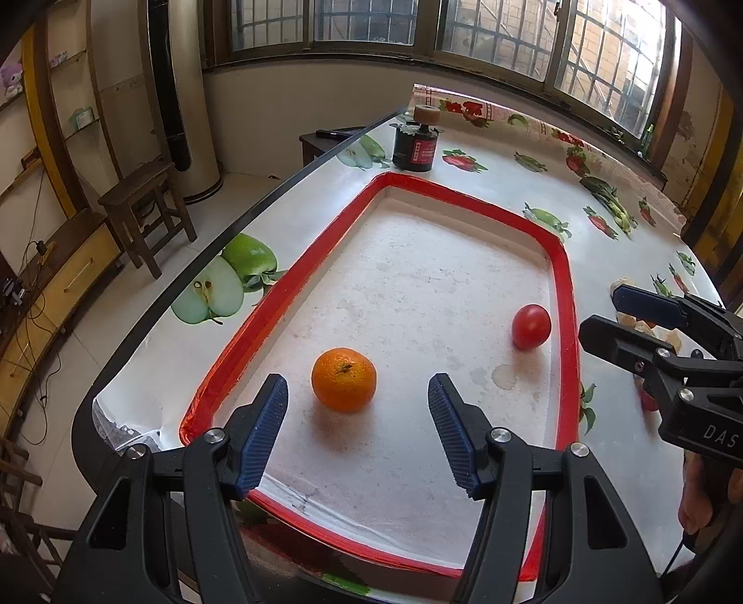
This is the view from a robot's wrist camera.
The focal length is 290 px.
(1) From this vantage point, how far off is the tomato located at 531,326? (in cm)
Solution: 17.2
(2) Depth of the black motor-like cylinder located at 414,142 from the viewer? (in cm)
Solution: 32.1
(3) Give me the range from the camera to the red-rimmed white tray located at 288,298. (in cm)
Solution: 18.6
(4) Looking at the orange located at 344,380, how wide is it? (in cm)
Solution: 3.6
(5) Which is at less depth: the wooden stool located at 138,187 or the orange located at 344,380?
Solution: orange
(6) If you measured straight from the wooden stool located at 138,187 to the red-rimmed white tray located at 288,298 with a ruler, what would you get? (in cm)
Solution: 132.5
